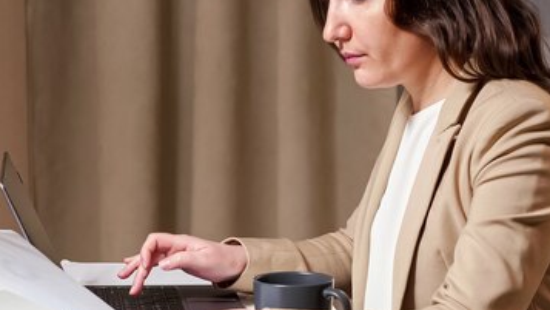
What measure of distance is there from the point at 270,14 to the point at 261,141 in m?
0.30

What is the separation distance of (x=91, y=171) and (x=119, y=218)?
0.46ft

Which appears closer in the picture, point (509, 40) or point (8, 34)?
point (509, 40)

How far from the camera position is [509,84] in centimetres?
154

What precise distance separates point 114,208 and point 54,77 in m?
0.35

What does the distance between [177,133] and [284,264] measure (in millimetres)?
1267

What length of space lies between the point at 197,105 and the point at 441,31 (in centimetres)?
141

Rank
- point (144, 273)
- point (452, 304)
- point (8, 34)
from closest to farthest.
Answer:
point (452, 304), point (144, 273), point (8, 34)

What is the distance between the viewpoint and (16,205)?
1630 millimetres

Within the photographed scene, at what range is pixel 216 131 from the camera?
9.59 ft

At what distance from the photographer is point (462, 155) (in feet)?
4.94

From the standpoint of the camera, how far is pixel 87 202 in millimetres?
3042

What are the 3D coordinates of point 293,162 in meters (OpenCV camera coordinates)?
(0.04, 0.02, 2.90)

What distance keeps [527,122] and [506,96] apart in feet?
0.20

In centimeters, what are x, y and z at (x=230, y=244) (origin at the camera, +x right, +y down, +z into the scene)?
(-6, 13, 181)

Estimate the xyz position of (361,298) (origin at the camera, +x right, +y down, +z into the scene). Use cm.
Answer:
(12, 19, 170)

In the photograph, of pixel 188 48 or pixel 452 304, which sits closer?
pixel 452 304

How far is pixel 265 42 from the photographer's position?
2.94m

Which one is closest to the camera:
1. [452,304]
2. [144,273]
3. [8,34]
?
[452,304]

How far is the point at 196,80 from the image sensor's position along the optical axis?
2933 millimetres

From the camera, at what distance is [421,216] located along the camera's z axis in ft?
5.03

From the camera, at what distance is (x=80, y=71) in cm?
301

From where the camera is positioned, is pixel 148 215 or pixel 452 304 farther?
pixel 148 215
